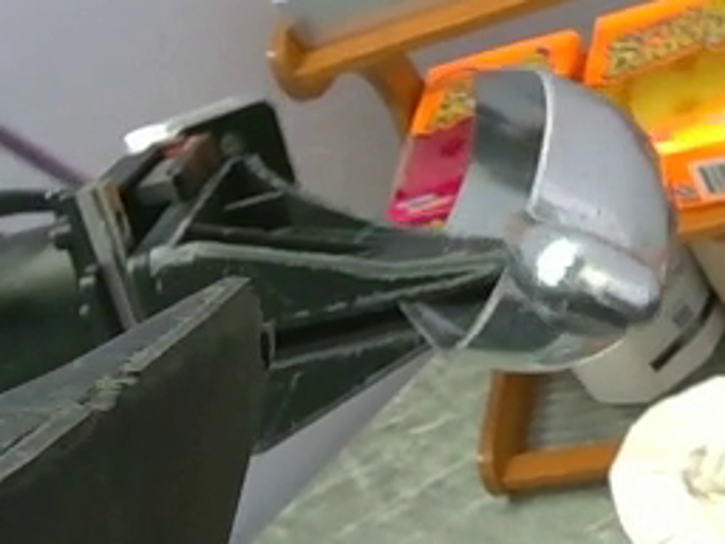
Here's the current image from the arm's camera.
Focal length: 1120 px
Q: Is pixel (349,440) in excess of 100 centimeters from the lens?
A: no
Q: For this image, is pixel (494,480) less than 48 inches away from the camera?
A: yes
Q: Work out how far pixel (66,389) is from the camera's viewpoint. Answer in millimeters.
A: 111
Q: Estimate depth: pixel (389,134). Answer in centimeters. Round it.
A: 80
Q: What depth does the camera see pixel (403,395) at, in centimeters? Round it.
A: 84
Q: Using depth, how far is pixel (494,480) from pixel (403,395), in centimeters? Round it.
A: 15
